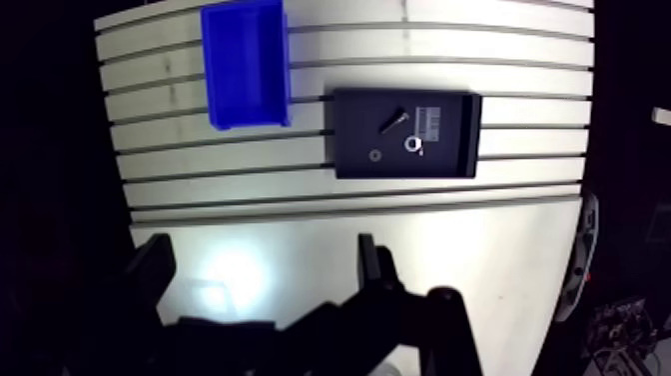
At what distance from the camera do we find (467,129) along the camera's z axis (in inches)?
20.57

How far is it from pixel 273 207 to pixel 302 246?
0.077 metres

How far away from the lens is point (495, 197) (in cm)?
59.0

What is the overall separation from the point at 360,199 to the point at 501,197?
0.776ft

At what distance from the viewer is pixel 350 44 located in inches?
19.62

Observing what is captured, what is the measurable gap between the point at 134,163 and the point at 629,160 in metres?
2.030

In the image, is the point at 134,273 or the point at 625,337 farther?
the point at 625,337

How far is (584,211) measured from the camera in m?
0.594

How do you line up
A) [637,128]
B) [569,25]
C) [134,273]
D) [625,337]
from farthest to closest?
[625,337], [637,128], [569,25], [134,273]

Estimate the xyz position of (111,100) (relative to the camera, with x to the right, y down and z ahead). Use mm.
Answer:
(-348, -155, 519)

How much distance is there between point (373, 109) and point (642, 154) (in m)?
1.795

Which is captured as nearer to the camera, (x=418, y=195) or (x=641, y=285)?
(x=418, y=195)

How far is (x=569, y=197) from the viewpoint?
0.586 m

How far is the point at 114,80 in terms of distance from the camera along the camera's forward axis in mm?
507

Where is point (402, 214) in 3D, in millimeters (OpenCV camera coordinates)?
(110, 25, 585)

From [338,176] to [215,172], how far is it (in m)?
0.191

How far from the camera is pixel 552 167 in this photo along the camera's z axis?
1.862 feet

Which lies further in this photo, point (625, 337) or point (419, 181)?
point (625, 337)

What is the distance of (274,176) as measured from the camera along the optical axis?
57.1 centimetres

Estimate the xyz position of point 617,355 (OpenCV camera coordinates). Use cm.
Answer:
(169.5, 93.0, 165.5)

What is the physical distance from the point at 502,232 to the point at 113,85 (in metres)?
0.680

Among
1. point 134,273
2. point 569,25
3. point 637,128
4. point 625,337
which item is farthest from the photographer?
point 625,337

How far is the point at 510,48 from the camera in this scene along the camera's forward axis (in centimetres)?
49.5
